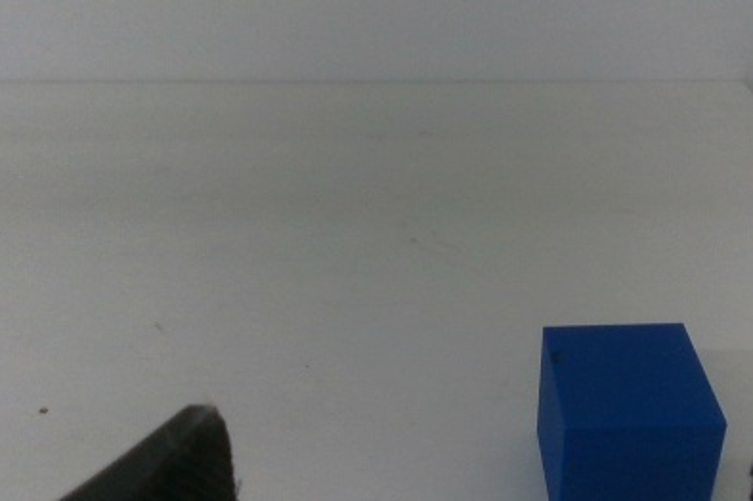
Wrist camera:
### would 26 cm of forward travel leave the gripper short of the blue cube at (627, 429)
(Y/N)
N

### Is the gripper more to the left than the blue cube at (627, 429) is? (Y/N)
Y

